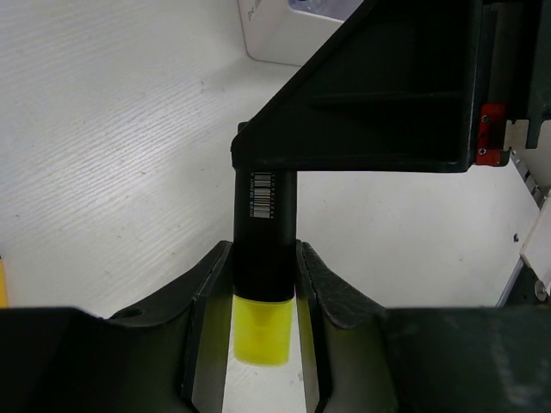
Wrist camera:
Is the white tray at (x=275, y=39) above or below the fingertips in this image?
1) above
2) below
1
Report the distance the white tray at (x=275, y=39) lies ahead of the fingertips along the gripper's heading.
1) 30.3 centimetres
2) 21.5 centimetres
2
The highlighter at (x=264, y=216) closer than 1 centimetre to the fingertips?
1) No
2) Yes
1
